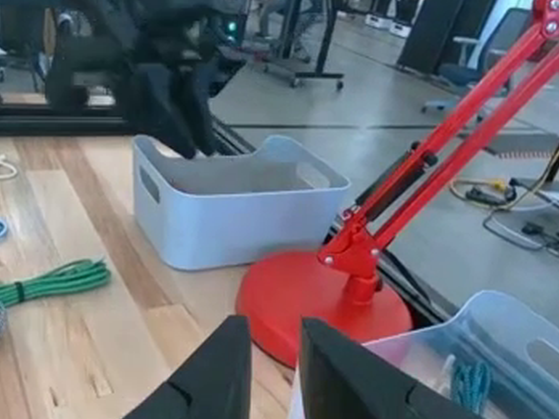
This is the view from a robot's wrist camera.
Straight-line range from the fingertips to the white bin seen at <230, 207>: 35.0 centimetres.
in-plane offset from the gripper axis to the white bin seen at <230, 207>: 0.7 centimetres left, 7.1 centimetres down.
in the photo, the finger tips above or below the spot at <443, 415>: Above.
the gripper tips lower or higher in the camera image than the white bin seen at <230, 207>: Lower.
